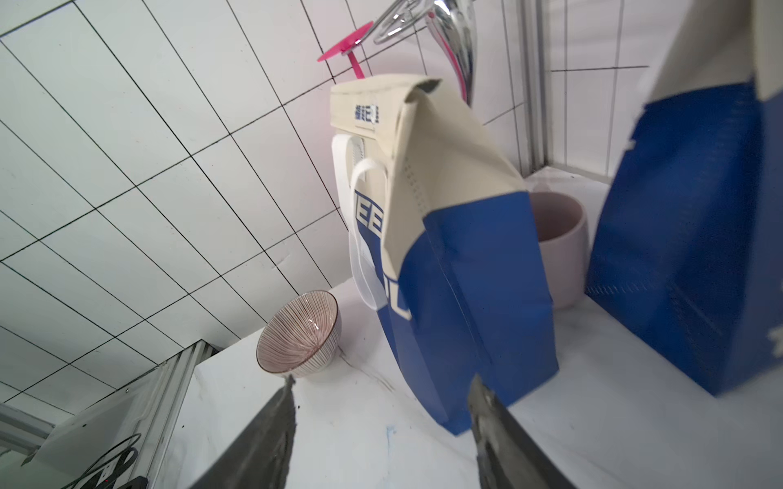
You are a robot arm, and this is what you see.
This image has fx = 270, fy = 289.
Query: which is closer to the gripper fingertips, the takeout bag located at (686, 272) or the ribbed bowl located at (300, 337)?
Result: The takeout bag.
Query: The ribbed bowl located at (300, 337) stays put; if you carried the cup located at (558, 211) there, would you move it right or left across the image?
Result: Left.
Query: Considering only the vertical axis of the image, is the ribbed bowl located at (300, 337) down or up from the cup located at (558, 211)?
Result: Down.
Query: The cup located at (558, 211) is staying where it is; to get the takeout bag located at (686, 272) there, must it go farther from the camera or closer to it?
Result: Farther.
